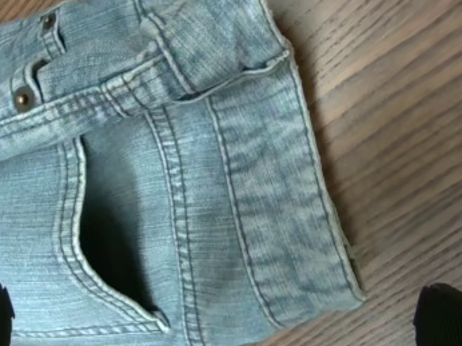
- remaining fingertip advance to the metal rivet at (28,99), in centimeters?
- approximately 10.8 centimeters
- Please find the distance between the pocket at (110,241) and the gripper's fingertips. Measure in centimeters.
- approximately 14.6 centimeters
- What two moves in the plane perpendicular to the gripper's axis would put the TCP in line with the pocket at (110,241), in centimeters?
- 5.5 centimeters left, then 7.0 centimeters down
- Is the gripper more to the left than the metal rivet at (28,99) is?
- no
